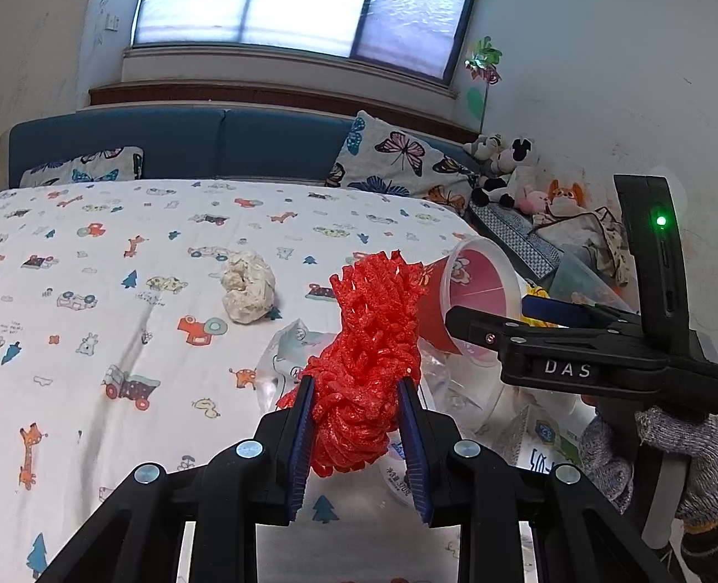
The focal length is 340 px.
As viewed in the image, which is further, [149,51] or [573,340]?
[149,51]

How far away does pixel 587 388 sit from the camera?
117 millimetres

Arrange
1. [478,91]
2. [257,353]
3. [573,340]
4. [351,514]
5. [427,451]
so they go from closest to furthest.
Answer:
[427,451] < [573,340] < [351,514] < [257,353] < [478,91]

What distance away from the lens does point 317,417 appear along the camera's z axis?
0.113 m

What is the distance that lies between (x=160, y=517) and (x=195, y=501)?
1.0 cm

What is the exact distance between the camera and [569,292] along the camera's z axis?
920 millimetres

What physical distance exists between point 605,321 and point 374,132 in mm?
1212

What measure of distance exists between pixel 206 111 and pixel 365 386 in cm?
132.7

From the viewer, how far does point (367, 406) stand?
110 mm

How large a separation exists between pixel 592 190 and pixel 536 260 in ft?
1.328

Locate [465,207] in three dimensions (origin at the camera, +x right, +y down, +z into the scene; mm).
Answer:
(462, -366, 1405)

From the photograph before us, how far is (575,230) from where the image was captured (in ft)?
3.452

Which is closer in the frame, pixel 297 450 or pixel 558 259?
pixel 297 450

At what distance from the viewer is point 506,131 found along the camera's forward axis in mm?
1493

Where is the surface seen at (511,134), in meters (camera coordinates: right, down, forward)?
(0.764, -0.790, 1.461)

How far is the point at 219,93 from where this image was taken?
1.262m

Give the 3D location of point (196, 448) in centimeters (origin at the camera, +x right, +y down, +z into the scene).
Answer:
(-10.4, 10.1, 18.6)

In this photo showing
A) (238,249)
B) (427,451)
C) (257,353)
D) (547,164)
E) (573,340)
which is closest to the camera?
(427,451)

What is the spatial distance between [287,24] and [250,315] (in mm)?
2024

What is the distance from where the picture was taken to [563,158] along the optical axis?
1194mm

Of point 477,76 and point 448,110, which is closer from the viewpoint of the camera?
point 477,76

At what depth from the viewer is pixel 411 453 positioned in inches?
3.33

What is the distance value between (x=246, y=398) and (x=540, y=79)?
69.94 inches
